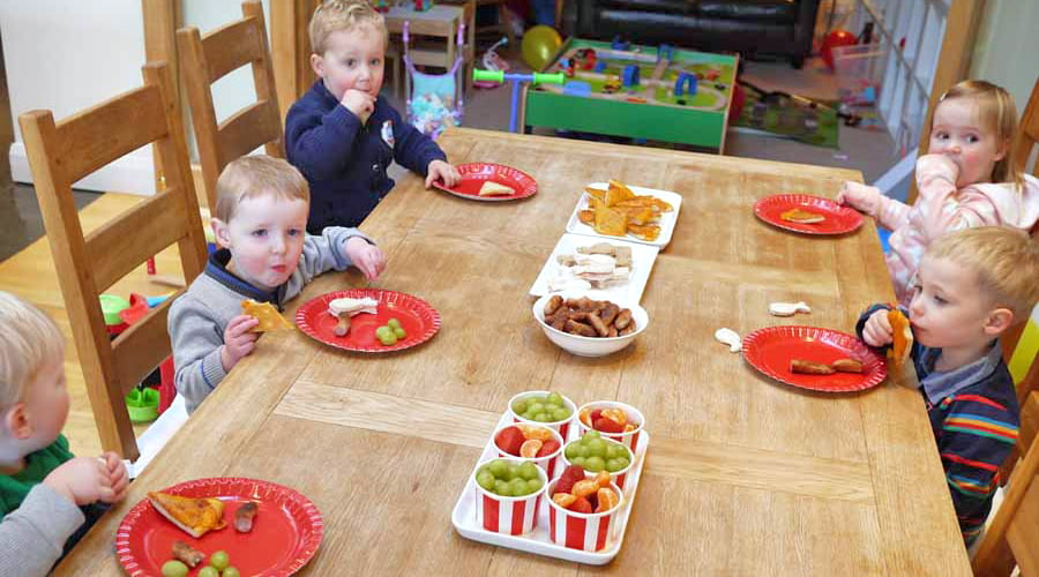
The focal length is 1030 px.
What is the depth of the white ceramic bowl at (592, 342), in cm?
154.5
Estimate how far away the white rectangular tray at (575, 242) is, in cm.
185.6
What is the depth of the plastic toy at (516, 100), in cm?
297.9
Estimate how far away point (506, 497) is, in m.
1.137
